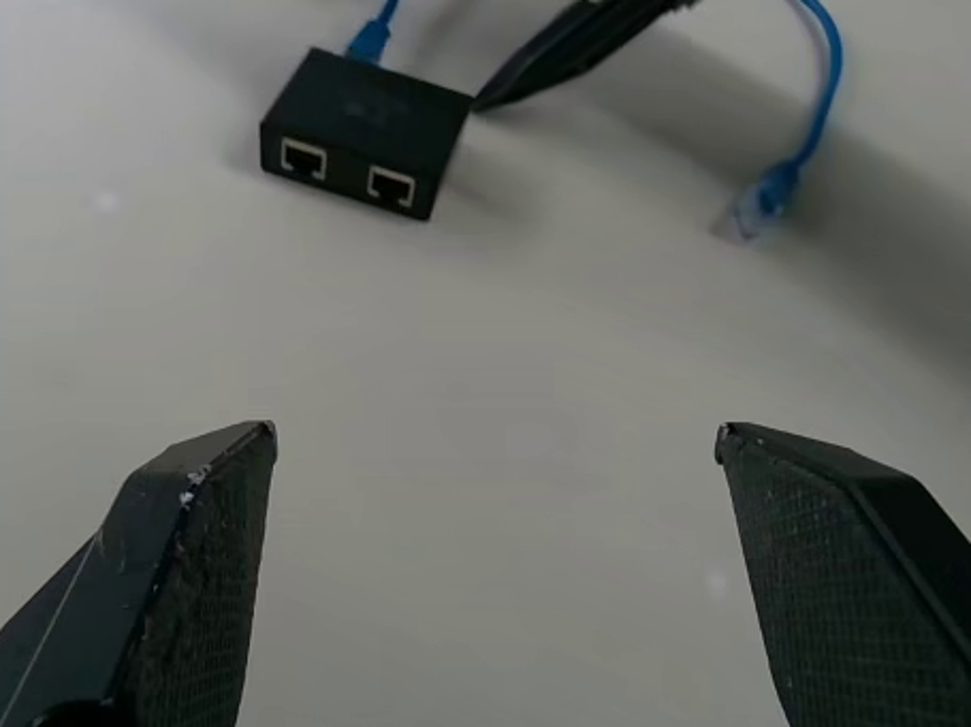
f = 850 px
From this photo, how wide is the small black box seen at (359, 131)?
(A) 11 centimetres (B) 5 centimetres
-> B
